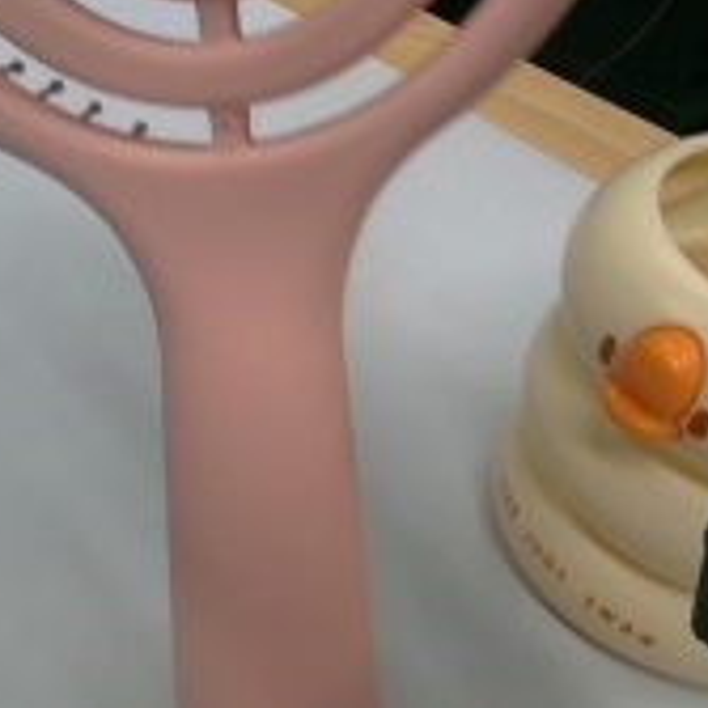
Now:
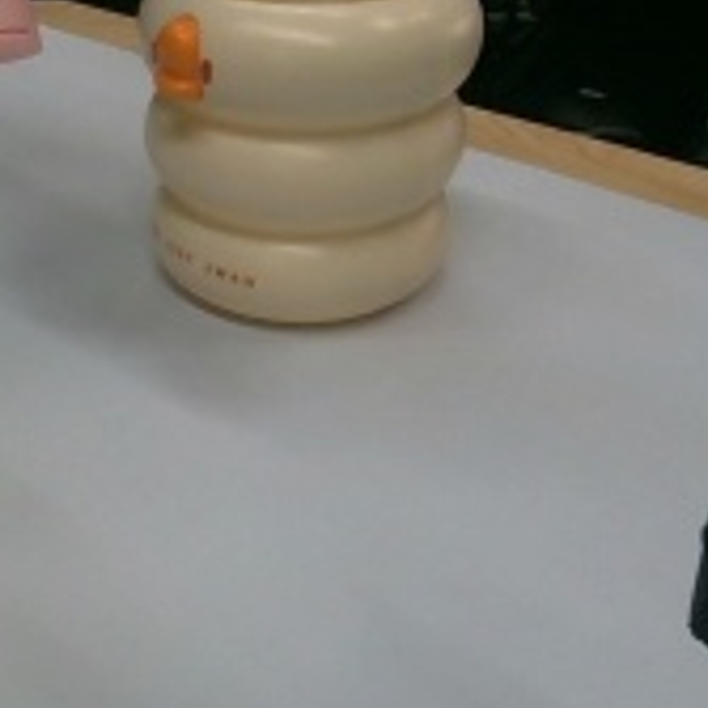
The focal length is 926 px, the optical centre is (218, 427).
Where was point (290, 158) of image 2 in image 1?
out of view
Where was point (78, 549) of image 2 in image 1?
out of view
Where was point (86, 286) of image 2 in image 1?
[393, 533]
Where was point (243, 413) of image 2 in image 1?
out of view
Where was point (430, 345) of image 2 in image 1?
out of view
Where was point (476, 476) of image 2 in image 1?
out of view
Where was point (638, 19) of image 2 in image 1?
out of view
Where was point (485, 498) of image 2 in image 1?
out of view
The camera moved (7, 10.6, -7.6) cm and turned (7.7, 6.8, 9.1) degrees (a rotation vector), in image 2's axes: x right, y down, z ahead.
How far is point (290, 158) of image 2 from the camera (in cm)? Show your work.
Same point in image 1: out of view, so can't triangulate
Estimated depth ~ 26.1 cm
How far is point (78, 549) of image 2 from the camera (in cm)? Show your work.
Same point in image 1: out of view, so can't triangulate
Estimated depth ~ 22.7 cm
